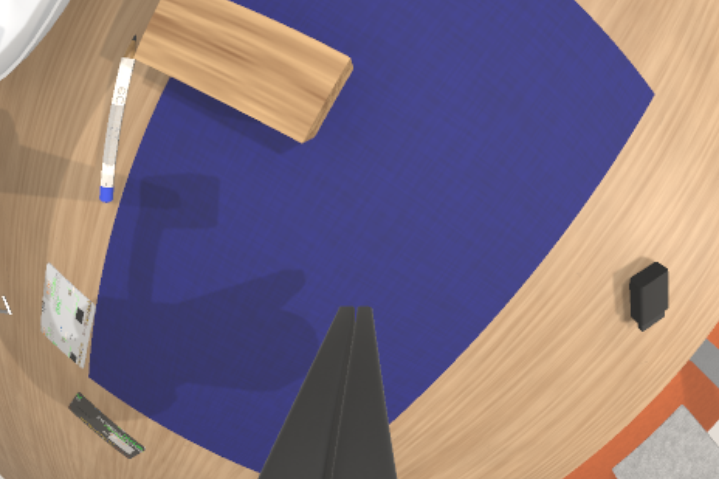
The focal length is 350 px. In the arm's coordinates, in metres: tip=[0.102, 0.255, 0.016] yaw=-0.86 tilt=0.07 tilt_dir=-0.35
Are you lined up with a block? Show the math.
Block: at (244, 59)
Going straight down, the gripper lands at: (359, 240)
Offset right in the image: about -0.043 m
Offset up in the image: about 0.087 m
Image right, in the arm's axes = (cos(yaw), sin(yaw)) = (cos(-0.86), sin(-0.86)) = (0.652, -0.758)
Image up, in the arm's axes = (-sin(yaw), cos(yaw)) = (0.758, 0.652)
Move = offset right * image right + offset up * image up = -0.043 * (0.652, -0.758) + 0.087 * (0.758, 0.652) = (0.038, 0.089) m
Target = tip + move = (0.102, 0.255) + (0.038, 0.089) = (0.140, 0.344) m
Length of the move = sqrt(0.038^2 + 0.089^2) = 0.097 m
Lined up (within 0.02 m)? 0.097 >= 0.02, so no
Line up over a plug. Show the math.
Plug: at (650, 295)
Going straight down, the gripper lands at: (359, 240)
Offset right in the image: about 0.191 m
Offset up in the image: about -0.038 m
Image right, in the arm's axes = (cos(yaw), sin(yaw)) = (cos(-0.86), sin(-0.86)) = (0.652, -0.758)
Image up, in the arm's axes = (-sin(yaw), cos(yaw)) = (0.758, 0.652)
Move = offset right * image right + offset up * image up = 0.191 * (0.652, -0.758) + (-0.038) * (0.758, 0.652) = (0.096, -0.170) m
Target = tip + move = (0.102, 0.255) + (0.096, -0.170) = (0.198, 0.085) m
Length of the move = sqrt(0.096^2 + (-0.170)^2) = 0.195 m
Lined up to begin with (within 0.02 m)? 0.195 >= 0.02, so no
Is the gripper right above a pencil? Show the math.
Pencil: at (116, 121)
Going straight down, the gripper lands at: (359, 240)
Offset right in the image: about -0.129 m
Offset up in the image: about 0.070 m
Image right, in the arm's axes = (cos(yaw), sin(yaw)) = (cos(-0.86), sin(-0.86)) = (0.652, -0.758)
Image up, in the arm's axes = (-sin(yaw), cos(yaw)) = (0.758, 0.652)
Move = offset right * image right + offset up * image up = -0.129 * (0.652, -0.758) + 0.070 * (0.758, 0.652) = (-0.031, 0.143) m
Target = tip + move = (0.102, 0.255) + (-0.031, 0.143) = (0.071, 0.398) m
Length of the move = sqrt((-0.031)^2 + 0.143^2) = 0.146 m
Lined up (within 0.02 m)? 0.146 >= 0.02, so no
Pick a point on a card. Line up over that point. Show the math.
Card: at (65, 315)
Going straight down, the gripper lands at: (359, 240)
Offset right in the image: about -0.232 m
Offset up in the image: about -0.059 m
Image right, in the arm's axes = (cos(yaw), sin(yaw)) = (cos(-0.86), sin(-0.86)) = (0.652, -0.758)
Image up, in the arm's axes = (-sin(yaw), cos(yaw)) = (0.758, 0.652)
Move = offset right * image right + offset up * image up = -0.232 * (0.652, -0.758) + (-0.059) * (0.758, 0.652) = (-0.196, 0.137) m
Target = tip + move = (0.102, 0.255) + (-0.196, 0.137) = (-0.094, 0.392) m
Length of the move = sqrt((-0.196)^2 + 0.137^2) = 0.239 m
Lined up to begin with (within 0.02 m)? 0.239 >= 0.02, so no
